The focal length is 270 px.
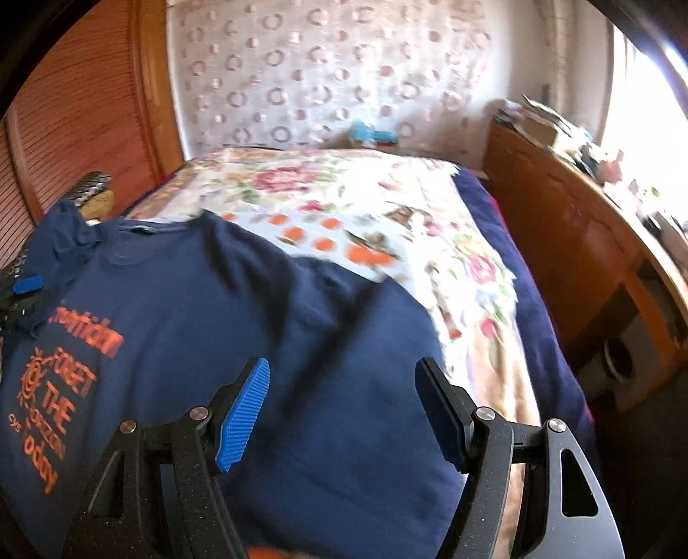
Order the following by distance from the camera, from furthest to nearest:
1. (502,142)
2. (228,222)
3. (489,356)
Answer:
1. (502,142)
2. (489,356)
3. (228,222)

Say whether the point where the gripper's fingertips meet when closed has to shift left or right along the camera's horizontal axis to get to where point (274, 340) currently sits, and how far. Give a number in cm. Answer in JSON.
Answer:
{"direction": "left", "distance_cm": 4.9}

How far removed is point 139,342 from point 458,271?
1.967ft

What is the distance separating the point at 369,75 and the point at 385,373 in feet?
6.405

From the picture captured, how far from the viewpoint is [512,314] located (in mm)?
489

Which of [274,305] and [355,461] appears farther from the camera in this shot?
[274,305]

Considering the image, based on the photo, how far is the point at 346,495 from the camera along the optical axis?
11.6 centimetres

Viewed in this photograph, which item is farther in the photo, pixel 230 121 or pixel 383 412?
pixel 230 121

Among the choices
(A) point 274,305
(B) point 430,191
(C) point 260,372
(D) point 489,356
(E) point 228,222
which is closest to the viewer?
(C) point 260,372

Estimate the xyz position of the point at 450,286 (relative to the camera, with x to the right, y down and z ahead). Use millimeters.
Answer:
(227, -18, 532)

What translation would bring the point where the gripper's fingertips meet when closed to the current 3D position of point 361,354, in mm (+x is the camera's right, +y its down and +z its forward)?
(11, 2, 40)

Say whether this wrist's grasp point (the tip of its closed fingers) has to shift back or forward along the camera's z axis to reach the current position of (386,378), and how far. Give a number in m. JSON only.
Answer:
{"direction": "forward", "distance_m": 0.030}

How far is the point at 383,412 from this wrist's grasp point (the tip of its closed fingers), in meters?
0.044

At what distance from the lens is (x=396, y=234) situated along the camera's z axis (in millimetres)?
271

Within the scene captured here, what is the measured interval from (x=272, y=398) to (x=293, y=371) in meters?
0.023

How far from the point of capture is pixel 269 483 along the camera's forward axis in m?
0.115

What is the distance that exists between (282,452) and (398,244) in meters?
0.212

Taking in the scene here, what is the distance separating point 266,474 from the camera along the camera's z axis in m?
0.119

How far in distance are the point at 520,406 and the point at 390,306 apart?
0.345 meters

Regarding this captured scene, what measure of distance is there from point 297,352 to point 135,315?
15.9 cm

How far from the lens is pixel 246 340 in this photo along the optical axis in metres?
0.183

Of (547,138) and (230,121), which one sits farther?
(230,121)

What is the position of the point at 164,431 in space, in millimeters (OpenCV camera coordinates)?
(-57, 44, 64)

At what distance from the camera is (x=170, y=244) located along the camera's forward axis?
0.844 feet

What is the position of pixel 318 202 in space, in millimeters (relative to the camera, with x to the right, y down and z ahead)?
(-76, -295, 822)

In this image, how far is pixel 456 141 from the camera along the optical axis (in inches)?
63.84

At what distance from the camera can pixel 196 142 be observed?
169.7 centimetres
